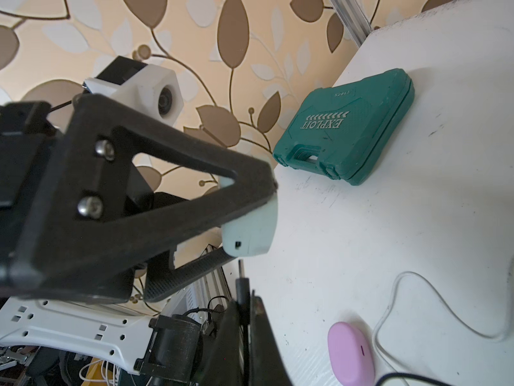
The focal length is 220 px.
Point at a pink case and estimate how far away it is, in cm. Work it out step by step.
Location: (348, 346)
Endpoints: (330, 358), (370, 351)
Apparent span = √((370 - 330)² + (358 - 351)²) = 41 px
Physical span ≈ 4.4 cm
Depth = focal length · physical span / apparent span = 220 · 4.4 / 41 = 23.6 cm
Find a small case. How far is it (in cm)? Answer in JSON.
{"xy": [335, 137], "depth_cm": 38.6}
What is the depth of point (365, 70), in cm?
50.3
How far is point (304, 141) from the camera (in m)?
0.460
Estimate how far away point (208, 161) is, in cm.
8.7
